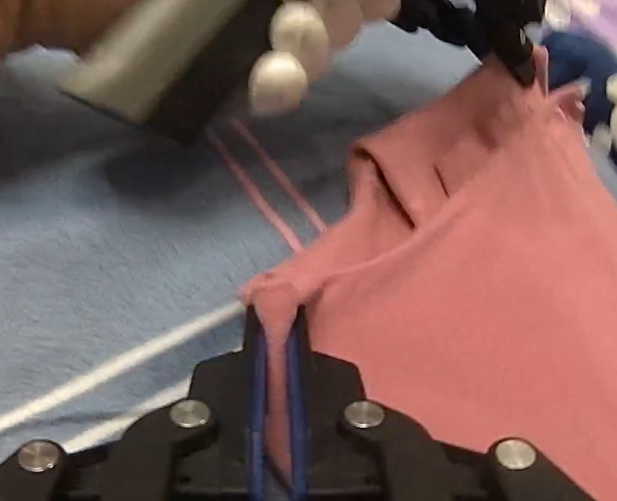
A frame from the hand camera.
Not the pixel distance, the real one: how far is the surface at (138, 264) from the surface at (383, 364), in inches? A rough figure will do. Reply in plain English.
Straight-line distance, the surface at (138, 264) to the surface at (383, 364): 3 inches.
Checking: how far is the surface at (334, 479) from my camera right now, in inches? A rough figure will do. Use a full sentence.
The photo places the surface at (334, 479) at a depth of 3 inches.
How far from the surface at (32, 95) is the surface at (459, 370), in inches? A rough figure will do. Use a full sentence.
The estimated distance from the surface at (32, 95) to the surface at (459, 370) is 7 inches.
